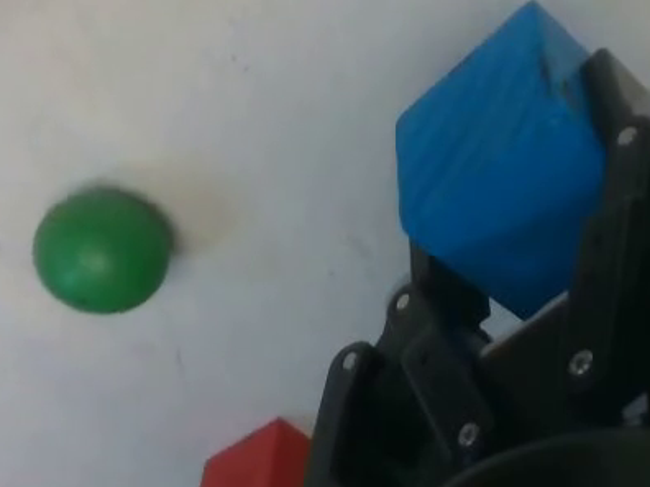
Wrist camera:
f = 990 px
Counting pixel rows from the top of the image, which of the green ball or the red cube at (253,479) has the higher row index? the red cube
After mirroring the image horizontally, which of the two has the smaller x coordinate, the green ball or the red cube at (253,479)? the red cube
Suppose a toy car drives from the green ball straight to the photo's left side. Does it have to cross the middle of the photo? no
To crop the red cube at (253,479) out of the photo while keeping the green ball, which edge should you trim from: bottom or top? bottom
